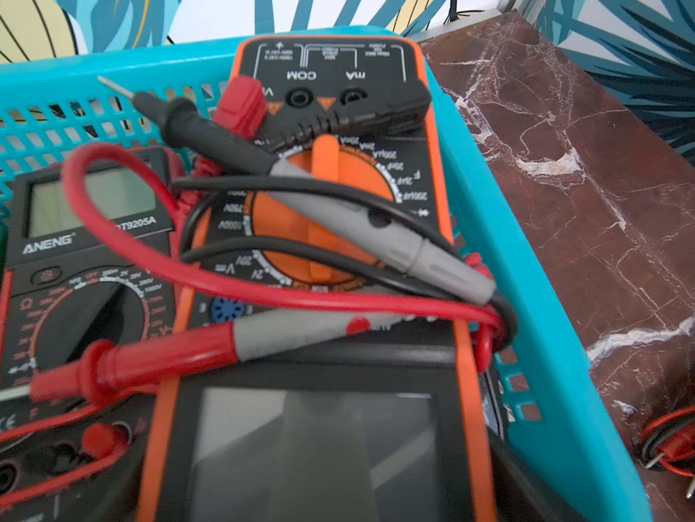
Measure how far the surface at (276, 403) and the surface at (472, 80) are from each other. Give it in cm. Roughly is fine.
~38 cm

How far away does the surface at (636, 308) sit from the point where this was shot, in cm? Roughly is fine.
~27 cm

Check the photo: how much farther is the surface at (67, 288) than the surface at (292, 51), in cm? Roughly is fine.
~2 cm

From where this photo was taken, how far away is the surface at (201, 371), in cm? Roughly is fine.
~7 cm

Say which is more distant from the camera: the surface at (87, 327) or the surface at (276, 403).
the surface at (87, 327)

Report the point-to-point distance between the surface at (636, 308) and the surface at (87, 327). Give it in cm. Roughly is fine.
~36 cm

